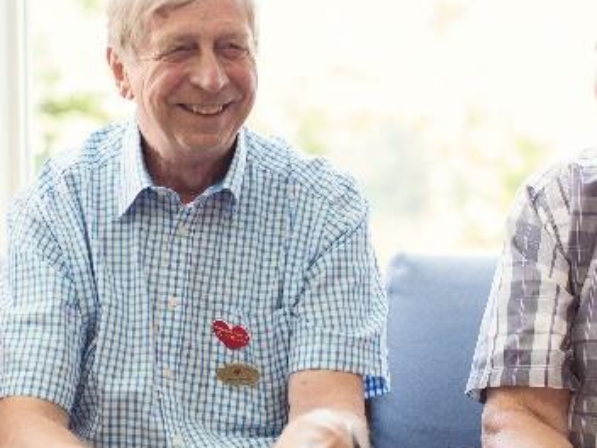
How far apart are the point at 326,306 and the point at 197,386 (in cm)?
23

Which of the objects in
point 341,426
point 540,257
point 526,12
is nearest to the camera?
point 341,426

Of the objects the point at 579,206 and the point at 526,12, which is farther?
the point at 526,12

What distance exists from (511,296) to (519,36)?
1064 millimetres

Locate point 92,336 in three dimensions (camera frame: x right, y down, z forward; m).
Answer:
(-0.31, 0.17, 2.34)

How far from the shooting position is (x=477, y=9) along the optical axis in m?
3.26

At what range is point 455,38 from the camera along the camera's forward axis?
3.27 meters

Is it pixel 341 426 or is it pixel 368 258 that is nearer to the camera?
pixel 341 426

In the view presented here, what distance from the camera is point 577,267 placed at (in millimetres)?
2332

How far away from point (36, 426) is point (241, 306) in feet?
1.21

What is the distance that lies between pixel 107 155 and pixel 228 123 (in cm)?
24

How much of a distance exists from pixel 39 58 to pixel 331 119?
2.19 feet

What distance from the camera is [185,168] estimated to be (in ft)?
7.78

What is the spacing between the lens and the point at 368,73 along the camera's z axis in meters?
3.30

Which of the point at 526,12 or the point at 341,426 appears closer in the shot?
the point at 341,426

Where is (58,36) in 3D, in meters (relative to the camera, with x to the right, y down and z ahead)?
(-0.53, -0.42, 3.42)

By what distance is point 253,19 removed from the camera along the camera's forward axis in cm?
235

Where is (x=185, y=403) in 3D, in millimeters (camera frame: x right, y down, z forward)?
(-166, 264, 2297)

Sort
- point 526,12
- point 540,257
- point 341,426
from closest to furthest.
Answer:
point 341,426, point 540,257, point 526,12

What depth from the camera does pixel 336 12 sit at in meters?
3.30

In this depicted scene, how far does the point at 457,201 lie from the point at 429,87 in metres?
0.26

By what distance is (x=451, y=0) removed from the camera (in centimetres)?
326

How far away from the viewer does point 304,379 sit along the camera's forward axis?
2247mm
